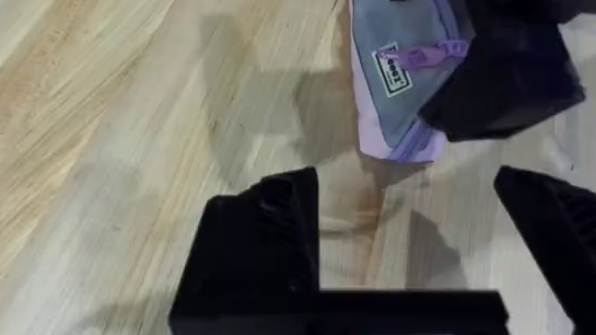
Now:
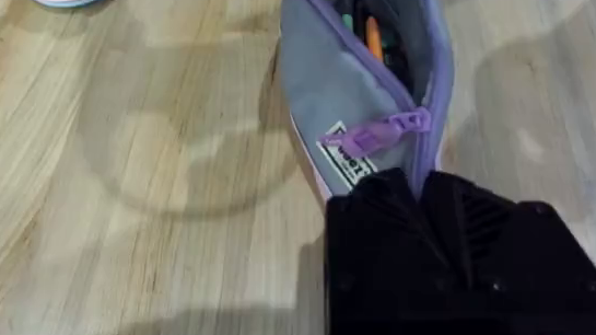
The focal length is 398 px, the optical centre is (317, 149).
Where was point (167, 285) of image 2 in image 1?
[223, 131]
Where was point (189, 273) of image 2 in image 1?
[241, 128]
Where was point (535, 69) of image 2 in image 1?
hidden
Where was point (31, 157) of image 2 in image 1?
[139, 17]
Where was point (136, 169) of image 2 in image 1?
[215, 46]
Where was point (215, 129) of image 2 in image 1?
[281, 34]
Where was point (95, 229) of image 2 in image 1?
[178, 80]
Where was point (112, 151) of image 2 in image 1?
[199, 29]
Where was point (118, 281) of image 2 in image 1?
[188, 119]
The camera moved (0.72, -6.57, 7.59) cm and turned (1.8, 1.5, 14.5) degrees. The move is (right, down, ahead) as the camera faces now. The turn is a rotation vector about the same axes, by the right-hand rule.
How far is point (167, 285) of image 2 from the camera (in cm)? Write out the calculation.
Match in image 1: (223, 131)
Lens distortion: small
Without the rotation = (223, 131) rotated by (-1.8, -1.5, -14.5) degrees = (212, 169)
Disparity in y = 169 - 285 = -116 px
Pixels from centre = 169 - 149 = 20 px
Depth = (focal length * move down - pixels from centre * move ahead) / disparity = (398 * (-6.57) - 20 * 7.59) / (-116) = (-2614.86 - 151.8) / (-116) = -2766.66 / (-116) = 23.9 cm
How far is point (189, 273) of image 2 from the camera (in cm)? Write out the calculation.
Match in image 1: (241, 128)
Lens distortion: small
Without the rotation = (241, 128) rotated by (-1.8, -1.5, -14.5) degrees = (229, 161)
Disparity in y = 161 - 273 = -112 px
Pixels from centre = 161 - 149 = 12 px
Depth = (focal length * move down - pixels from centre * move ahead) / disparity = (398 * (-6.57) - 12 * 7.59) / (-112) = (-2614.86 - 91.08) / (-112) = -2705.94 / (-112) = 24.2 cm
